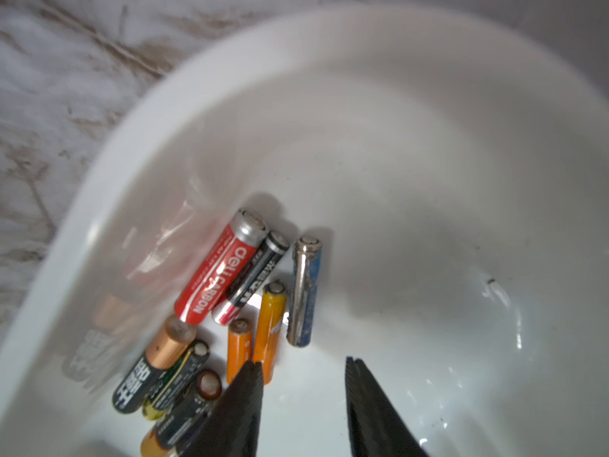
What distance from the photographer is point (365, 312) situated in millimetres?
112

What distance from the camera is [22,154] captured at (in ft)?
0.33

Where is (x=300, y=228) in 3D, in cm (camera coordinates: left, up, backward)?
(0.2, 0.0, -10.3)

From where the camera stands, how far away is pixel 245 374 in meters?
0.08

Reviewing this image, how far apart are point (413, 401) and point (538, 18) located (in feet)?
0.49

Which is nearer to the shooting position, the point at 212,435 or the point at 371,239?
the point at 212,435

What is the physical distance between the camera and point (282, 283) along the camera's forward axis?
110mm

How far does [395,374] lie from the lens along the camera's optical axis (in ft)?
0.40

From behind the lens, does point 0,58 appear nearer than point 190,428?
Yes

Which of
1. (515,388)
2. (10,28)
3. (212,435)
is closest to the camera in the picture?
(212,435)

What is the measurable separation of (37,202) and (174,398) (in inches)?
3.84

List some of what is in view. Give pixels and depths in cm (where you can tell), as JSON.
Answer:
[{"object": "orange cells", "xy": [271, 328], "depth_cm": 11.0}, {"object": "storage box", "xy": [418, 158]}, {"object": "batteries", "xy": [241, 331], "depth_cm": 10.9}]

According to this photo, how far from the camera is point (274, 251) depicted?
9.8 cm

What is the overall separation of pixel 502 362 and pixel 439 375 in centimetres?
2.9

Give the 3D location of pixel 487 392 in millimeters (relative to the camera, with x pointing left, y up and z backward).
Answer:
(-85, -71, -120)

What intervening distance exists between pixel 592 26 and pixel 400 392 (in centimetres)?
15.0

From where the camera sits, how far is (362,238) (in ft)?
0.34

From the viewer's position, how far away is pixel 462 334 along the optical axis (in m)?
0.11
